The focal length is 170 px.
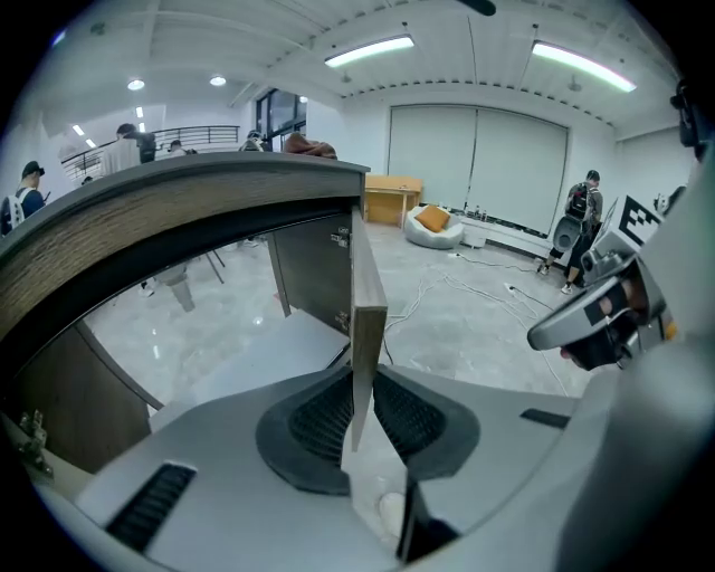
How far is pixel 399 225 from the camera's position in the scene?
3.135 metres

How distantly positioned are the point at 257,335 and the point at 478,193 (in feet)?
12.225

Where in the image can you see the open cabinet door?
(366,293)

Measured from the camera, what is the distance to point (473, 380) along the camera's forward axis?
66.6cm

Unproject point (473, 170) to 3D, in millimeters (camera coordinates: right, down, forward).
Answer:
(2009, -2041, 2367)

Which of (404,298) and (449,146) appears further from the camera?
(449,146)

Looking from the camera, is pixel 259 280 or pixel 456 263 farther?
pixel 456 263

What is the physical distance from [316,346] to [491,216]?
3.552 meters

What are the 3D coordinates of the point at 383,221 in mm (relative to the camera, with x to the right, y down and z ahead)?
(457, -1250, 3261)

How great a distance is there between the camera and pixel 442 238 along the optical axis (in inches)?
82.93

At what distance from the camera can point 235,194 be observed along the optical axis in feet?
0.567

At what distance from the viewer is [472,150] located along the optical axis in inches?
87.11

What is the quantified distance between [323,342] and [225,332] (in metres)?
0.761

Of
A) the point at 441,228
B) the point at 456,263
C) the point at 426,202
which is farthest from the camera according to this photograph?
the point at 426,202

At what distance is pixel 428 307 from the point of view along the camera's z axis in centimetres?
114.4

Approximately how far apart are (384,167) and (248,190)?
3.761 metres

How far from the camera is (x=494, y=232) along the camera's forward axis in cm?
240.7

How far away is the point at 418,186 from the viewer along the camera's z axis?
284.3cm
